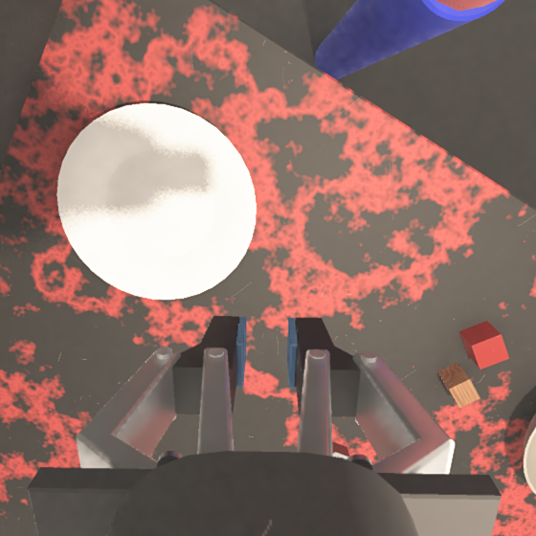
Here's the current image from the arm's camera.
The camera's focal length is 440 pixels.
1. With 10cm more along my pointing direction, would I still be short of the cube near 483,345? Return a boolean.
True
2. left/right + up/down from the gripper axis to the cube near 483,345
21.6cm to the right, 14.8cm down
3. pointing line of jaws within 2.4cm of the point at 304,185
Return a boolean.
False
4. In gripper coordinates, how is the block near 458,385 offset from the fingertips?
19.7cm to the right, 19.4cm down, 24.9cm forward
